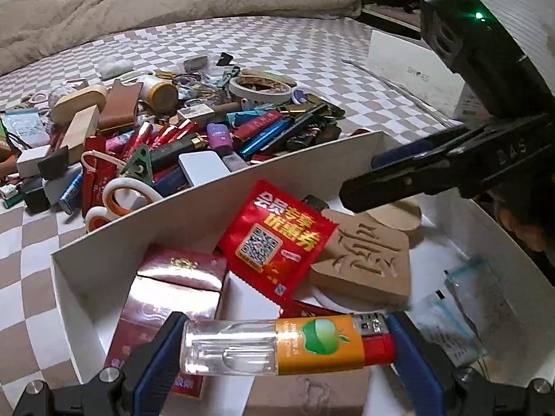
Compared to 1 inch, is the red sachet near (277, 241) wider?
Yep
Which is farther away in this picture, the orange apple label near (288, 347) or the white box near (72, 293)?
The white box
